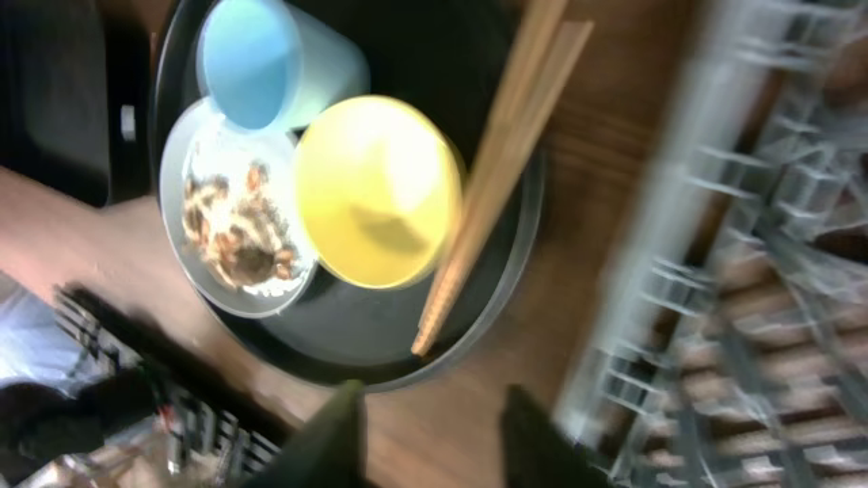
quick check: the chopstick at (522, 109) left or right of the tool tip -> right
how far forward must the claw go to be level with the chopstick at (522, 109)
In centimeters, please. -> 18.5
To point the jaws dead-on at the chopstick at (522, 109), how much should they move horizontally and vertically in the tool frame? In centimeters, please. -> 5.1 right / 3.7 up
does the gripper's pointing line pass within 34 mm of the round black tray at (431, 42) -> No
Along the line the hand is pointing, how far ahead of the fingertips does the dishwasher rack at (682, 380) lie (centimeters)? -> 12.7
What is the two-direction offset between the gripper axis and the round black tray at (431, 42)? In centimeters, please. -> 0.1 left / 7.1 up
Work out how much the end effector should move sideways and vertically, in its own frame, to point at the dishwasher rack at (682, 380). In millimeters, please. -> 146 right / 107 down
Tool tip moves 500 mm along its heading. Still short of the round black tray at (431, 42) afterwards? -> No
